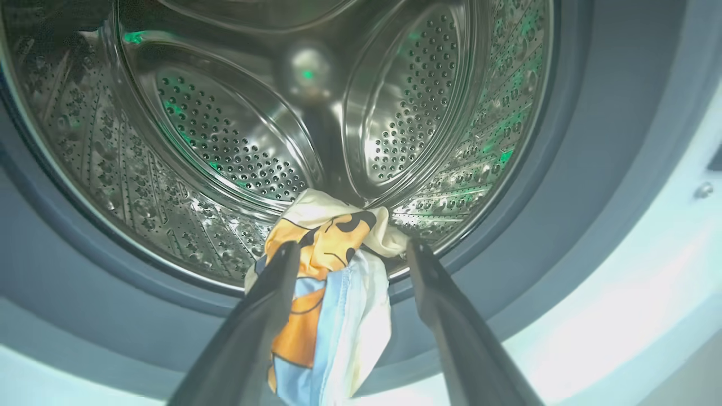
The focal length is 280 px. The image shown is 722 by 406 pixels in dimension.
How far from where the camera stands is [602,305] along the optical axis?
154 millimetres

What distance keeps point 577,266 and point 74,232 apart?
0.26 m

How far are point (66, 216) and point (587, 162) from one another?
266 mm

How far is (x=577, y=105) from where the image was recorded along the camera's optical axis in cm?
12.8

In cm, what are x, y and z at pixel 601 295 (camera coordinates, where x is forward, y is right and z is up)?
(15.0, 13.9, -5.7)

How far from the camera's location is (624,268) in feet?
0.46

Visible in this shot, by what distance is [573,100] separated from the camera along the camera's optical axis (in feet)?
0.43

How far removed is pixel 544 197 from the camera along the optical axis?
15.0 cm

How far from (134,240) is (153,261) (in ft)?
0.06

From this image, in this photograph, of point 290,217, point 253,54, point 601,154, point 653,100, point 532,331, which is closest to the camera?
point 653,100

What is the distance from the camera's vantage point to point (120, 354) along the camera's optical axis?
0.13 metres

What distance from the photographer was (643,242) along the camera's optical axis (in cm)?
13.3

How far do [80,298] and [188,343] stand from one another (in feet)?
0.19

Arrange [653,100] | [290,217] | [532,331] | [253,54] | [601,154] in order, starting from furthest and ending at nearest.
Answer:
[253,54], [290,217], [532,331], [601,154], [653,100]

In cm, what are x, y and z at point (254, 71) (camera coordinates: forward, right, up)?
(35.9, -14.0, 16.5)

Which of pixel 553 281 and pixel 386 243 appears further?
pixel 386 243

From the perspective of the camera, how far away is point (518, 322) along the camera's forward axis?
5.92 inches

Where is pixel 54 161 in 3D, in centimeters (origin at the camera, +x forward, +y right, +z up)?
(14.0, -16.6, 1.9)

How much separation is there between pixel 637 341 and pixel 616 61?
169 millimetres

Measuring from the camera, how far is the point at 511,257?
0.532ft

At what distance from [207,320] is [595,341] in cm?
24.9
